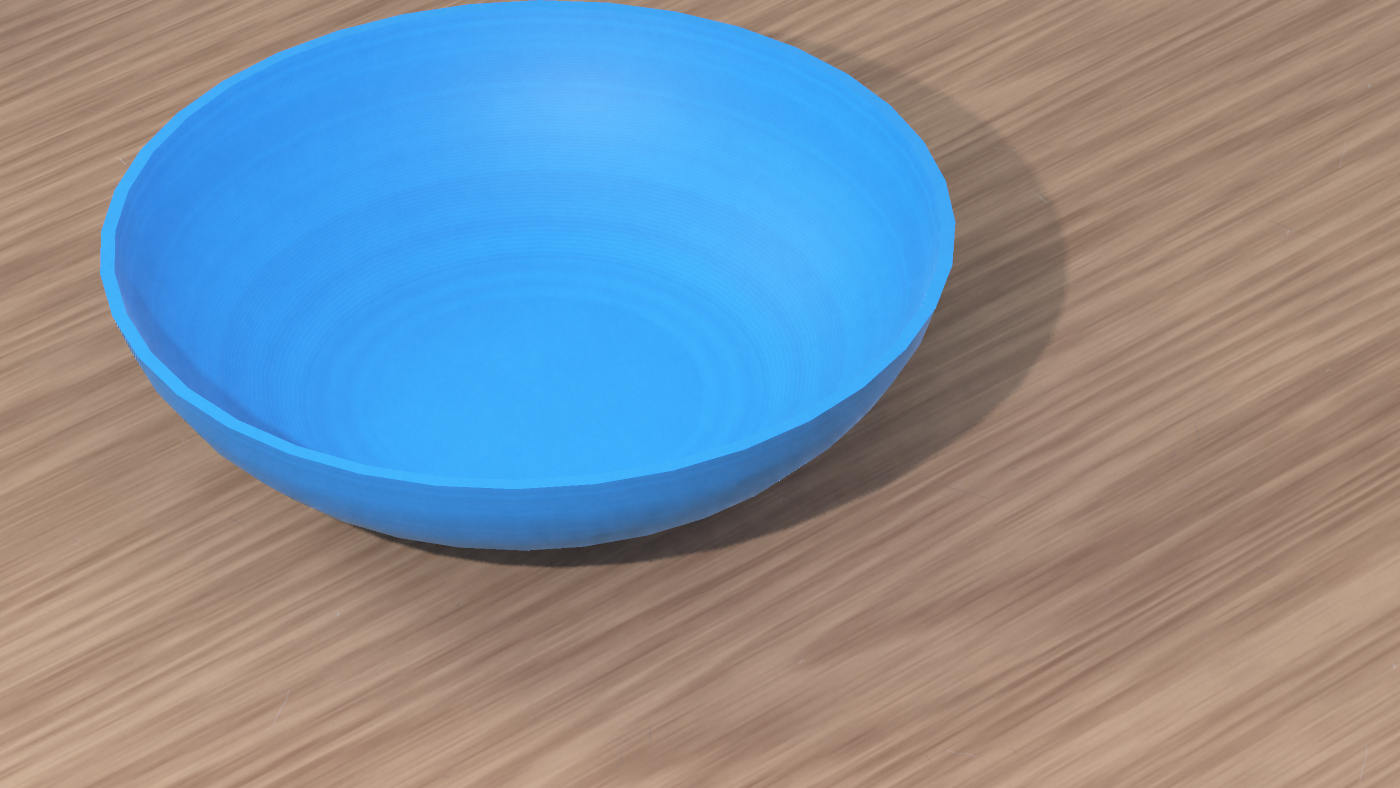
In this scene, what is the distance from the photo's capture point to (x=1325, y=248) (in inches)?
41.86

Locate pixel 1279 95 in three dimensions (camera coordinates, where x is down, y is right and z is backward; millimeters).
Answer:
(-71, 138, -1114)

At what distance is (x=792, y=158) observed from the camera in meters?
1.044

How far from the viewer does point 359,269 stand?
1044mm

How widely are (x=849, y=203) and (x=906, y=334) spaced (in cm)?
8.0

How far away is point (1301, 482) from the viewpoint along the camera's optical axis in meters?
0.994

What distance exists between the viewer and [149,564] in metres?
0.976

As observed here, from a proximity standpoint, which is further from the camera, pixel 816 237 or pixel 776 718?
pixel 816 237

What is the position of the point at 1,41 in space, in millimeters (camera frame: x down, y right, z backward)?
(-86, -170, -1140)

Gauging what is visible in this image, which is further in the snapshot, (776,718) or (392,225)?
(392,225)

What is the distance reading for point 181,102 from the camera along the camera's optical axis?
1.117 meters

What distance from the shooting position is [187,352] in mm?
996

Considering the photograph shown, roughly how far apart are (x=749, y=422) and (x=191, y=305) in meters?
0.123

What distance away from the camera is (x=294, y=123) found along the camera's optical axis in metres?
1.046

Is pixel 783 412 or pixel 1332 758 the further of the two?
pixel 783 412

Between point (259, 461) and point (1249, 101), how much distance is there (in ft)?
0.960

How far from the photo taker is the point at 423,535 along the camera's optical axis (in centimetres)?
94.1

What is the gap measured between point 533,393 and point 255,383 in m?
0.060

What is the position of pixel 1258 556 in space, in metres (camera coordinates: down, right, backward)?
(0.034, 0.116, -0.974)

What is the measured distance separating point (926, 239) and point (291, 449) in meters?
0.153

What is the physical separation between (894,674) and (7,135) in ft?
0.936
